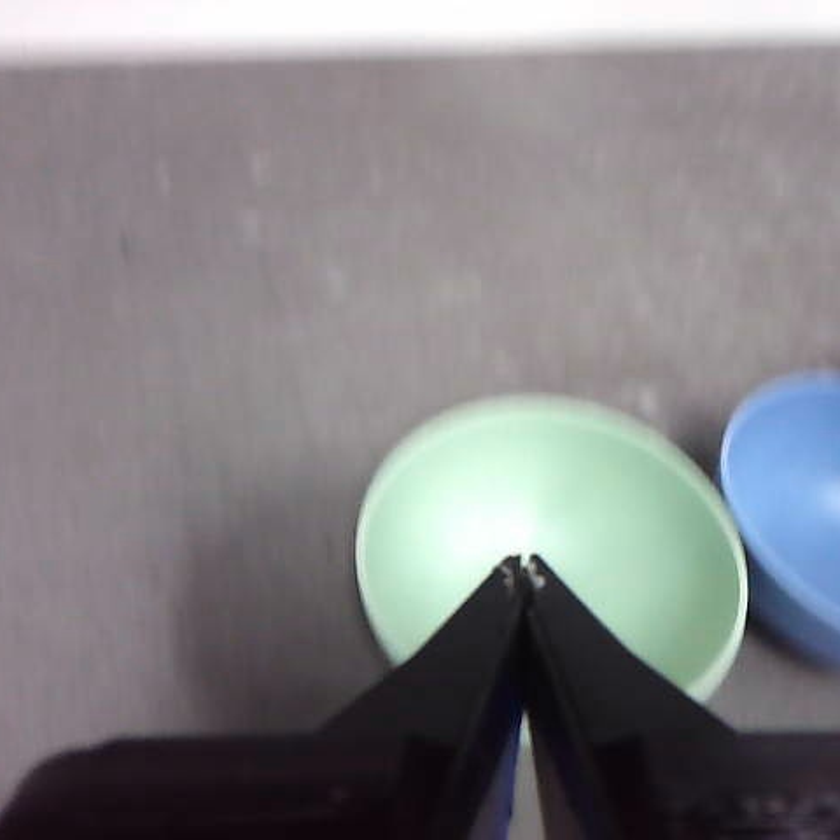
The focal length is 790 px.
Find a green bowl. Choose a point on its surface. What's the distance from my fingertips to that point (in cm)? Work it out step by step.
Where the fingertips would meet: pixel (522, 581), depth ≈ 13.3 cm
Green bowl: pixel (562, 480), depth ≈ 37.0 cm
Ahead = object depth - fingertip depth = 37.0 - 13.3 = 23.7 cm
Right of the fingertips ≈ 1.9 cm
Down from the fingertips ≈ 0.1 cm
Distance = √(ahead² + right² + down²) = √(23.7² + 1.9² + 0.1²) = 23.8 cm
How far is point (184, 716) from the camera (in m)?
0.314
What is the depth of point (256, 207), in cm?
54.0
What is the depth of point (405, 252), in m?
0.530
